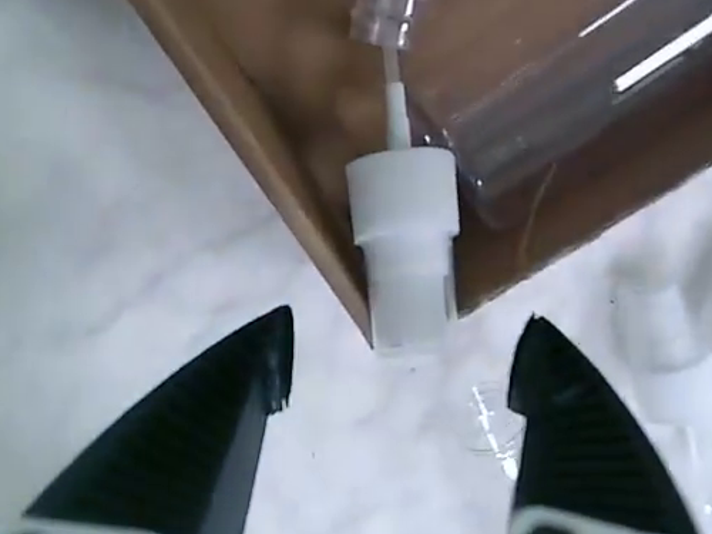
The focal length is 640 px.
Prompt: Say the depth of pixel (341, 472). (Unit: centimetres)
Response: Approx. 21.3cm.

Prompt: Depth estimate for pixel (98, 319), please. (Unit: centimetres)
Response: Approx. 19.1cm.

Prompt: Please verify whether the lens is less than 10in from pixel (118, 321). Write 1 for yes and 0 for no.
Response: 1

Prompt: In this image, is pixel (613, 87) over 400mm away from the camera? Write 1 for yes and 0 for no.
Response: 0

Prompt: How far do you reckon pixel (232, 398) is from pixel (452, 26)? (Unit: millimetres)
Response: Approx. 115mm.

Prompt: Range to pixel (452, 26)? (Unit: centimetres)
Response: Approx. 17.1cm.

